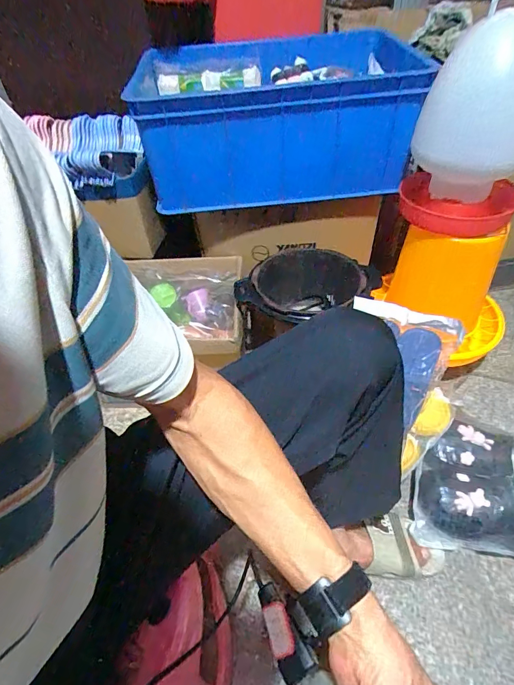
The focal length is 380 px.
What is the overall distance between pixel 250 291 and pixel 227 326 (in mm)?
129

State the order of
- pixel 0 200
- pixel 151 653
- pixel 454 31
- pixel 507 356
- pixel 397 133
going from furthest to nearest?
pixel 507 356 > pixel 454 31 > pixel 397 133 > pixel 151 653 > pixel 0 200

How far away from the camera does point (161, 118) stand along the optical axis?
724 mm

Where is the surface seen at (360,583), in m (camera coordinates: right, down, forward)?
(0.085, 0.196, 0.312)

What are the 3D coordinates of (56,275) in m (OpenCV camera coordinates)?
(-0.111, -0.037, 0.213)

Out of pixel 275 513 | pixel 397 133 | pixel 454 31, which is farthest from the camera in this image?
pixel 454 31

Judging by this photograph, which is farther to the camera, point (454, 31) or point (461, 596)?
point (454, 31)

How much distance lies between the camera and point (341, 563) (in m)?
0.318

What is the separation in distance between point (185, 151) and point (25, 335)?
0.708m

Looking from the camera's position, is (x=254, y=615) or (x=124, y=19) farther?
(x=124, y=19)

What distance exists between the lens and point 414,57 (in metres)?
0.720

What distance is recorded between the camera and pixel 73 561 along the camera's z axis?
0.288 m

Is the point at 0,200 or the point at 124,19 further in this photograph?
the point at 124,19

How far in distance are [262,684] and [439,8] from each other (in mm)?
1331

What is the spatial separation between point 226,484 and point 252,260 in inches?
29.83

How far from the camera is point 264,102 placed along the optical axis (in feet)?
2.301

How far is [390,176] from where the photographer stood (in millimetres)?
821

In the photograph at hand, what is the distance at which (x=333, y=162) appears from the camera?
2.715ft

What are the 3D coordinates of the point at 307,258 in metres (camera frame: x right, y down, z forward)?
(0.125, -0.206, 0.942)

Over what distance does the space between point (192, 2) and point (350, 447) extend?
1004 mm

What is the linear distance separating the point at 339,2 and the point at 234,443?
1161mm

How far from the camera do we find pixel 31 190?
0.195 m

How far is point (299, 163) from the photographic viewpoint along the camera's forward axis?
844mm
